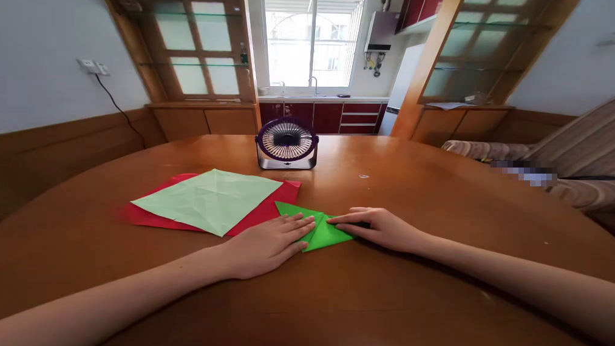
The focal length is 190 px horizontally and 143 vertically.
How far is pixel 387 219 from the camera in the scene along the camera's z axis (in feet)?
0.901

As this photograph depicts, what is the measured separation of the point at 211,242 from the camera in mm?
280

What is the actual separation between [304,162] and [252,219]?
0.940 feet

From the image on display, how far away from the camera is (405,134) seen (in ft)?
6.181

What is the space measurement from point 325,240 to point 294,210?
0.090 m

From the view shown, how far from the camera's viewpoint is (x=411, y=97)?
6.149ft

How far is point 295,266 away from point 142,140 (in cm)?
184.5

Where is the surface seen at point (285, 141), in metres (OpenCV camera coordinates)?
(-0.057, -0.110, 0.508)

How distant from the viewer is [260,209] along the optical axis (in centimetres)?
35.8

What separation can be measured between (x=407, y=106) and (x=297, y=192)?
1.989 meters

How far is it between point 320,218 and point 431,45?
2120 mm

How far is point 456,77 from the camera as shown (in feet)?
6.150

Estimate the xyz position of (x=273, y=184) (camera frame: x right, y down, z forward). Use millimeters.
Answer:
(-79, 36, 446)

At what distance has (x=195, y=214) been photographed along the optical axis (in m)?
0.331

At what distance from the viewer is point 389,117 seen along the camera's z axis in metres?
2.646

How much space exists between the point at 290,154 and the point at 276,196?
179mm

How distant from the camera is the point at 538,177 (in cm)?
151.5

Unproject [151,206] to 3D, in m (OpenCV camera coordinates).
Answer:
(-0.292, 0.083, 0.344)
